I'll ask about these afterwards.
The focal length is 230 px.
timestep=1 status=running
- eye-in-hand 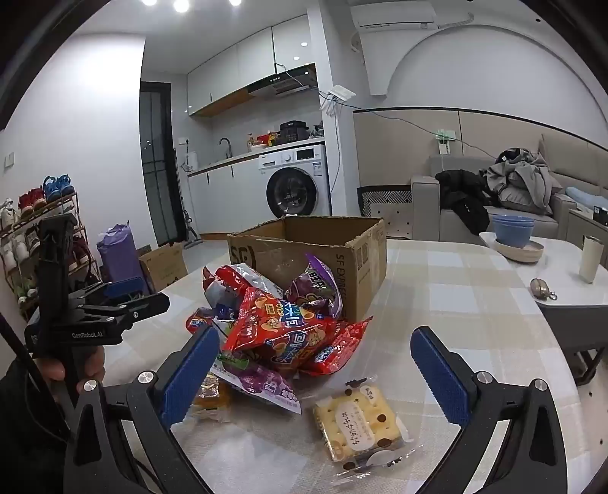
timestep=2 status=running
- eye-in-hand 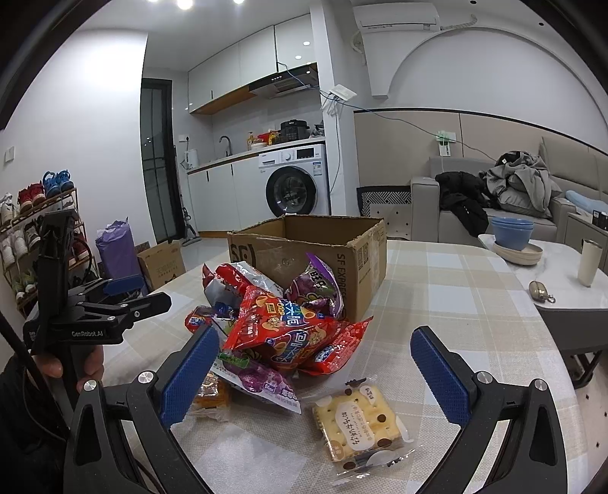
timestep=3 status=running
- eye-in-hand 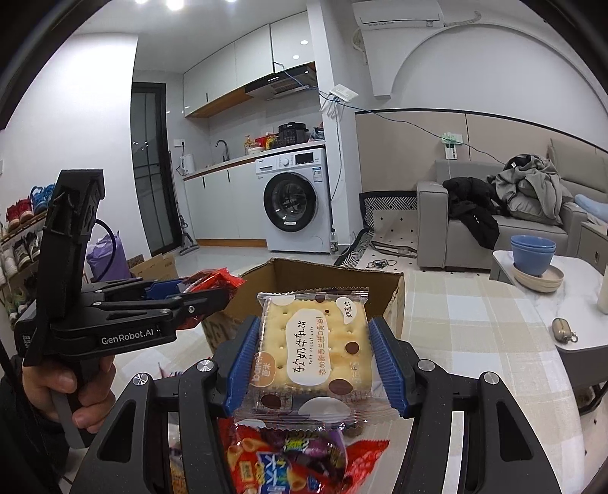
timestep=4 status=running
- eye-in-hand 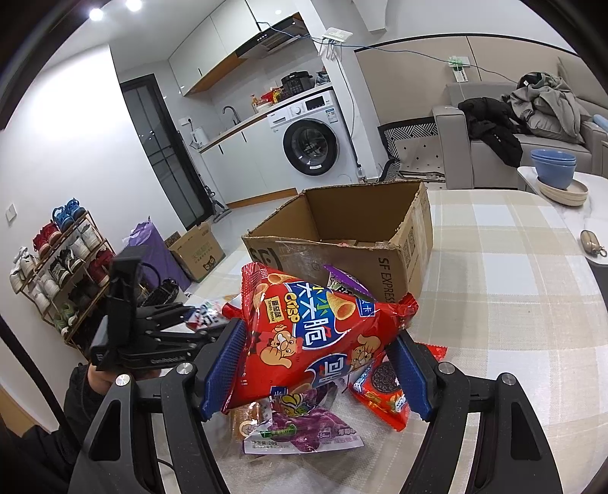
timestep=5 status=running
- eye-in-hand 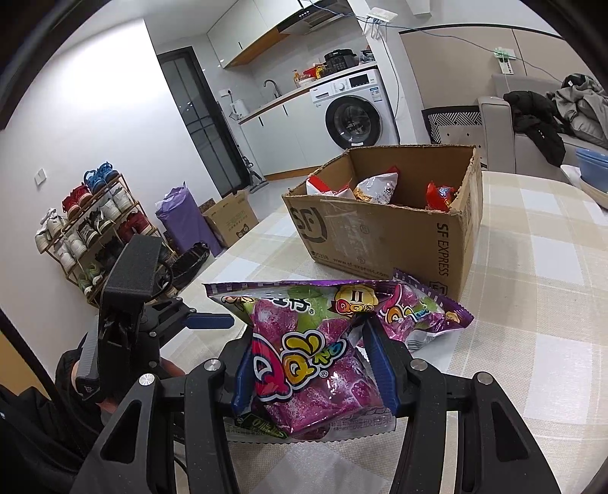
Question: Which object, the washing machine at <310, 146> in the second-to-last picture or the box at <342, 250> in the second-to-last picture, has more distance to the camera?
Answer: When the washing machine at <310, 146> in the second-to-last picture and the box at <342, 250> in the second-to-last picture are compared by camera distance, the farther is the washing machine.

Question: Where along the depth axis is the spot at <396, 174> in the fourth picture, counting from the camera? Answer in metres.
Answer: Relative to the camera, the spot at <396, 174> in the fourth picture sits at a depth of 2.43 metres.

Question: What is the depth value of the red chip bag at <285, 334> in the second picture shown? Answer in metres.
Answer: Along the camera's viewing axis, the red chip bag at <285, 334> in the second picture shown is 0.17 metres out.

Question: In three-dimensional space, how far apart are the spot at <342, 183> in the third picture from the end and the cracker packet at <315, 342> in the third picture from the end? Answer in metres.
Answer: From the spot at <342, 183> in the third picture from the end to the cracker packet at <315, 342> in the third picture from the end it is 2.30 metres.

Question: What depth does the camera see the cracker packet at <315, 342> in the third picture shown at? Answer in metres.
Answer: Measured from the camera, the cracker packet at <315, 342> in the third picture shown is 0.11 metres away.

